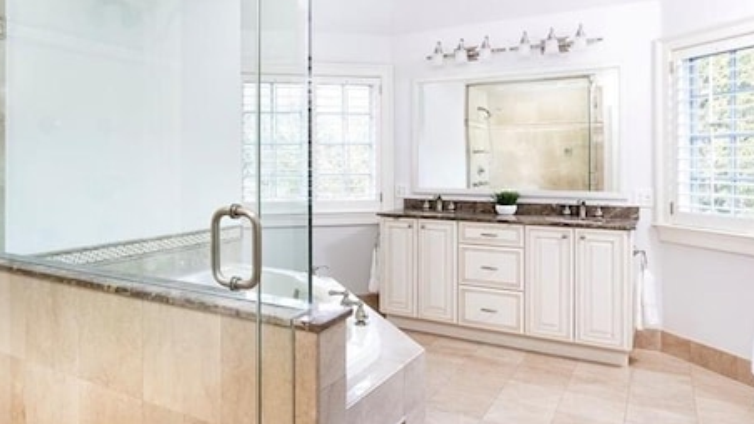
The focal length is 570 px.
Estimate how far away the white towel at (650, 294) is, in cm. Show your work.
Endpoints: (646, 267), (651, 328)
Actual span ≈ 37.0 cm
Apparent span = √((651 - 646)² + (328 - 267)²) = 61 px
Distance = focal length · actual span / apparent span = 570 · 37.0 / 61 = 345.7 cm
